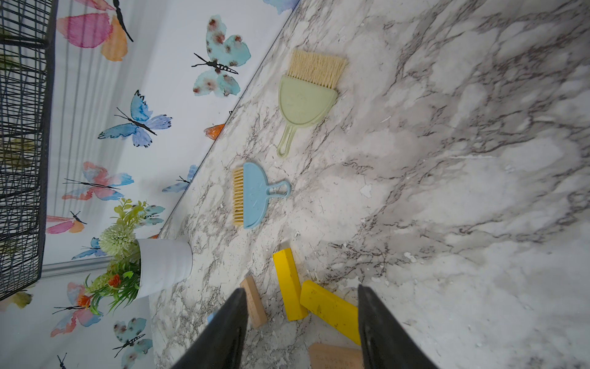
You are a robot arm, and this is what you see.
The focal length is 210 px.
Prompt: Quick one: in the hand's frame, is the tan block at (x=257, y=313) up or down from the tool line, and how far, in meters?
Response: You'd move 0.250 m down.

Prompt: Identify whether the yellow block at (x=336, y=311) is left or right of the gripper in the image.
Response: I'm going with right.

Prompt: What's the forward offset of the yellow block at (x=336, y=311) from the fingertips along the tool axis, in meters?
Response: About 0.098 m along the axis.

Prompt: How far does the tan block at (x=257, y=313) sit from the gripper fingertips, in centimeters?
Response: approx 30.3 cm

